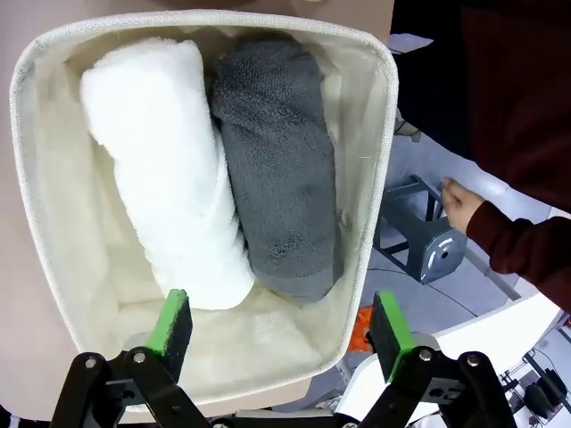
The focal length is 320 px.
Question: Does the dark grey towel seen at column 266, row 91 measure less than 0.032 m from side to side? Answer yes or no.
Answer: no

